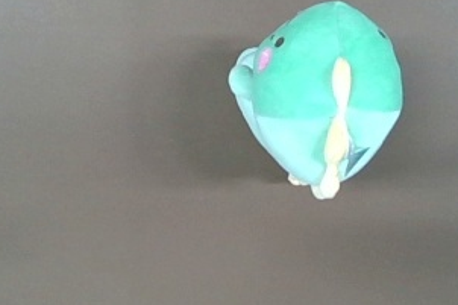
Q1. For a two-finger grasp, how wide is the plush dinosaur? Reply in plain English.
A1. The plush dinosaur measures 111 millimetres across.

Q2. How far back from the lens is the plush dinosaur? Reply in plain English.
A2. From the viewpoint of this photo, the plush dinosaur is 373 millimetres away.

